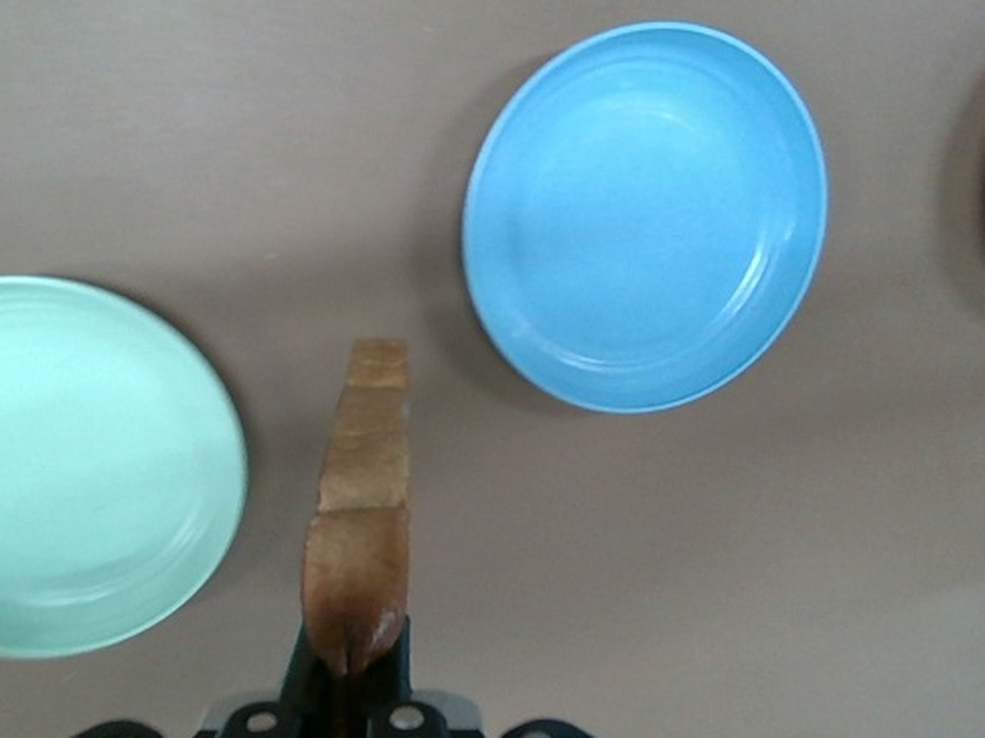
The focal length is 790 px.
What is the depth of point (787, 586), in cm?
51.1
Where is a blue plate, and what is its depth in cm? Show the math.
Location: (645, 215)
Opposite edges: (644, 25), (644, 410)
Apparent size = 410 - 25 = 385 px
Physical size ~ 19.6 cm
Depth = focal length * physical size / apparent size = 790 * 19.6 / 385 = 40.2 cm
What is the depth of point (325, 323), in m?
0.409
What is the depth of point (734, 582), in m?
0.502
